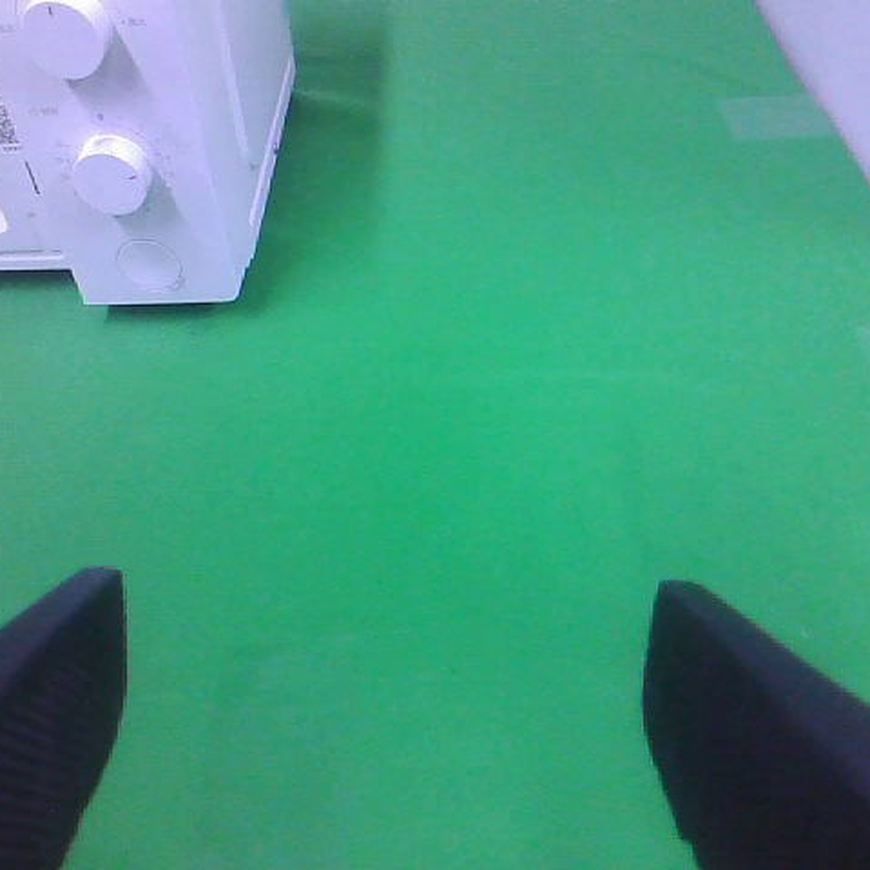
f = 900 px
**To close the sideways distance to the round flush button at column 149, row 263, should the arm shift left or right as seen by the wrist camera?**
Left

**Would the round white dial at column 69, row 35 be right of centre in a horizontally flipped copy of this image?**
Yes

